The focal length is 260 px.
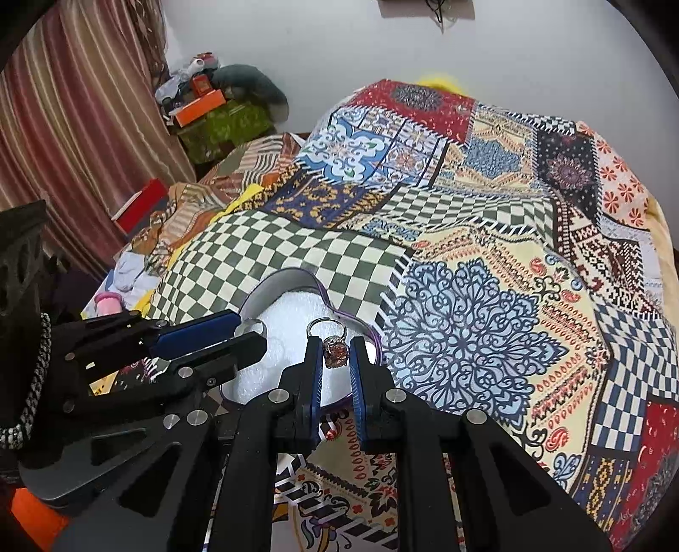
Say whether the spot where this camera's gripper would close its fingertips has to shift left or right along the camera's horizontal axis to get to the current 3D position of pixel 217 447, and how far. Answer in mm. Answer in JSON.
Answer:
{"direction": "left", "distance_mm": 35}

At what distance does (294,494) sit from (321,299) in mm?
127

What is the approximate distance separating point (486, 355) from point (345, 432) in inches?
4.00

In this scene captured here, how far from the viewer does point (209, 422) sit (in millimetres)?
64

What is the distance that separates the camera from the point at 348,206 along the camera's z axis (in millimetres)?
292

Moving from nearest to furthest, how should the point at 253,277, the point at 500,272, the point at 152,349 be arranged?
the point at 152,349
the point at 500,272
the point at 253,277

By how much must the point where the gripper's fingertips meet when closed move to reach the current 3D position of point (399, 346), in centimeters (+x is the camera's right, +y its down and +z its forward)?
(4.4, 0.7, 3.7)

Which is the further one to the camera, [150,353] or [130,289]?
[130,289]

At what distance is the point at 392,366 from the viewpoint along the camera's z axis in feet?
0.531

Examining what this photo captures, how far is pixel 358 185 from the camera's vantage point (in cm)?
32.7

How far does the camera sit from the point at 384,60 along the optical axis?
0.896 metres

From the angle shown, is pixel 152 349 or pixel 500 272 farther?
pixel 500 272

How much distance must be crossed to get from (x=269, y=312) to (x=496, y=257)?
18.6 cm

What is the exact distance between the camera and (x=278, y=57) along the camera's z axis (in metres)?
1.067

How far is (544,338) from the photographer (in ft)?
0.410

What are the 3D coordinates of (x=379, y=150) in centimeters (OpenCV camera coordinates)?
(7.7, -20.7, 37.8)

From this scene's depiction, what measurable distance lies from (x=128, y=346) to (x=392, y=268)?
18.2cm

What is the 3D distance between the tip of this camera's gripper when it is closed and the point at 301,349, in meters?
0.038

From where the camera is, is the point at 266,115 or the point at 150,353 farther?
the point at 266,115

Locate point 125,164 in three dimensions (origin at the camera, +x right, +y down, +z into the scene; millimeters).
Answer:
(-1298, -736, 1158)

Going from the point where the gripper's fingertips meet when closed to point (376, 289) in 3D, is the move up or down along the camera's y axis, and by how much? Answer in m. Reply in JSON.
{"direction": "up", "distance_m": 0.030}

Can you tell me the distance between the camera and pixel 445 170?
359 mm

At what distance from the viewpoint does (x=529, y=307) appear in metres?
0.151

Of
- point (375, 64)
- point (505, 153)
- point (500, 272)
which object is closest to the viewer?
point (500, 272)

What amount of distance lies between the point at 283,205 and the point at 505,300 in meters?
0.238

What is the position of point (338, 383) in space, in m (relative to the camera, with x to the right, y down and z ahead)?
(0.004, 0.057, 0.138)

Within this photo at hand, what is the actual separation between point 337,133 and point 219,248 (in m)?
0.281
